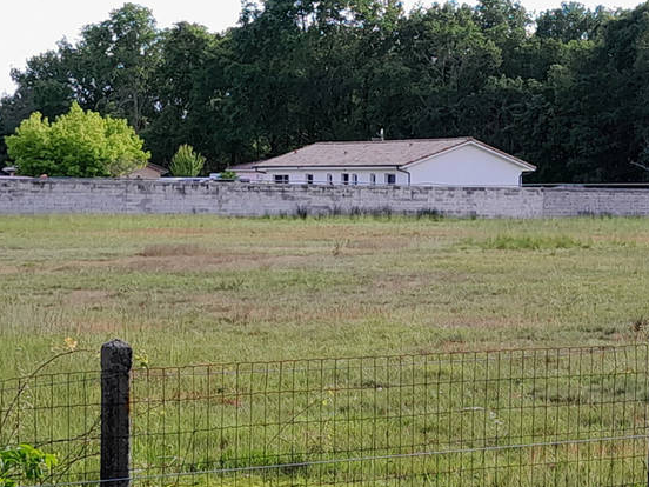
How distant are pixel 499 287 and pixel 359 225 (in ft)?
90.0

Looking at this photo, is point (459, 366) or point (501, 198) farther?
point (501, 198)

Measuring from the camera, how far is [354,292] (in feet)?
76.6

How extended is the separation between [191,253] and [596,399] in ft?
72.6

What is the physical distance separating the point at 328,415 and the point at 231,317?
25.8 feet

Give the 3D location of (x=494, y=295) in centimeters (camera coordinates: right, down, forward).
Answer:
(299, 92, 2267)

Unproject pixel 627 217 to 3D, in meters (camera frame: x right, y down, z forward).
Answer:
(14.43, -1.29, 61.13)

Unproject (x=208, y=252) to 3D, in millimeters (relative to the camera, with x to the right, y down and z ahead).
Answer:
(-3012, 242, 34245)

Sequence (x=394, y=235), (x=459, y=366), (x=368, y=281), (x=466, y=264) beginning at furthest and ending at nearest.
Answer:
(x=394, y=235), (x=466, y=264), (x=368, y=281), (x=459, y=366)

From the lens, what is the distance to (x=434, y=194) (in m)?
60.0

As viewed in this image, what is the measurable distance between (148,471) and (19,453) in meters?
4.71

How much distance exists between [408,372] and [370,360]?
0.91 meters

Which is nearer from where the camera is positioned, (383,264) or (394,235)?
(383,264)

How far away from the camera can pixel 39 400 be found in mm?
11989

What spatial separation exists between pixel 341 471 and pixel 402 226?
41049 mm

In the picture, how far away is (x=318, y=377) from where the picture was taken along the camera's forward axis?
13.4 meters

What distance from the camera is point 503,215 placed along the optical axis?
199 ft

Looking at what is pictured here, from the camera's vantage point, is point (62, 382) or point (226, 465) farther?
point (62, 382)

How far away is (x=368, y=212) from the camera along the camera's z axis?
5866 centimetres

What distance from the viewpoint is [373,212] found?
5886 centimetres

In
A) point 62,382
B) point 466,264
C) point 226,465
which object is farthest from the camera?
point 466,264

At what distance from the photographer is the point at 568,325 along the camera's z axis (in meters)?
18.2

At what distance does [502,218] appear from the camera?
59.3m
